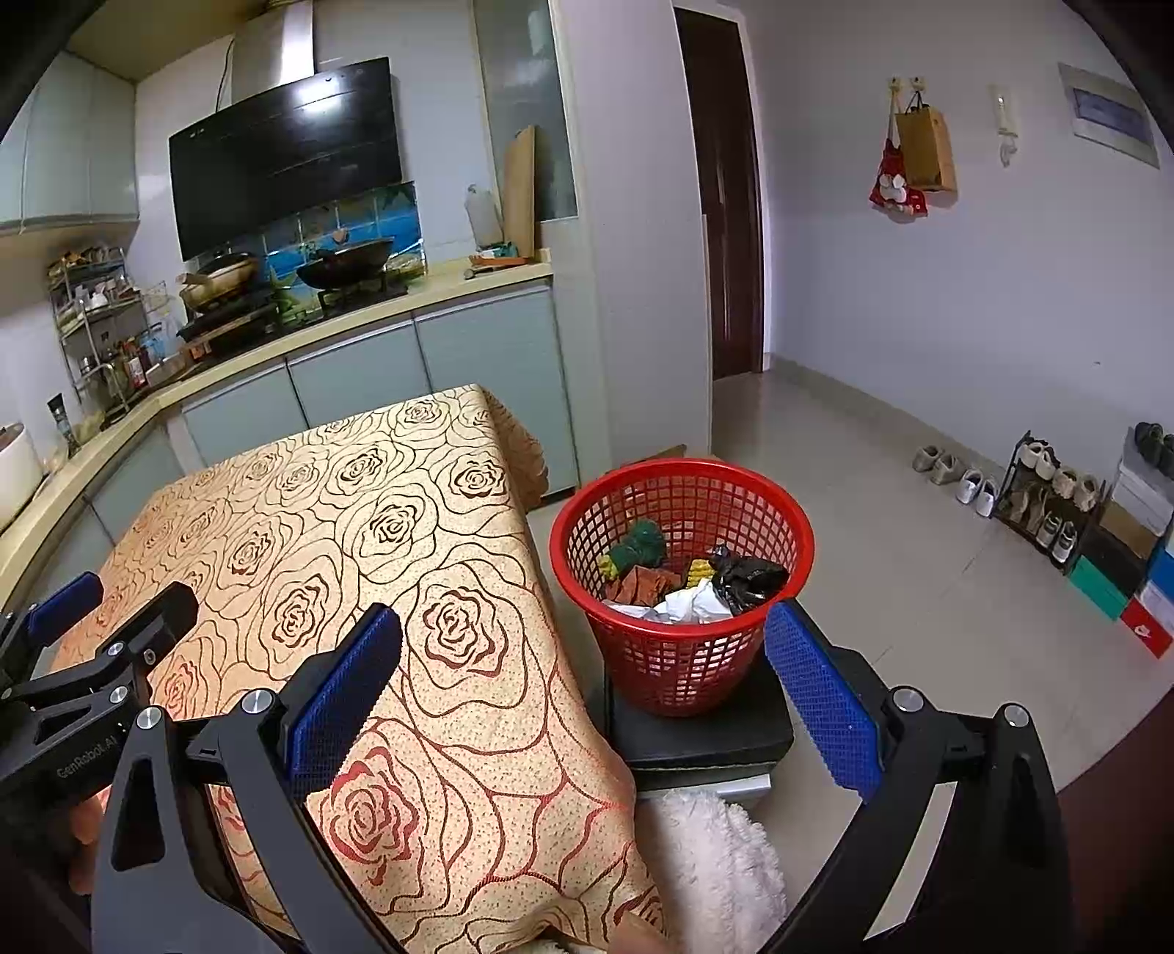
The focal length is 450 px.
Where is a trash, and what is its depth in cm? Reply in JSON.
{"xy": [642, 548], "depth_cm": 42.1}
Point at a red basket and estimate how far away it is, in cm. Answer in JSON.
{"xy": [670, 671], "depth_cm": 31.5}
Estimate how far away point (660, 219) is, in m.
0.899
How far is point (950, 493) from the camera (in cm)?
126.4
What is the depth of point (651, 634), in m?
0.265
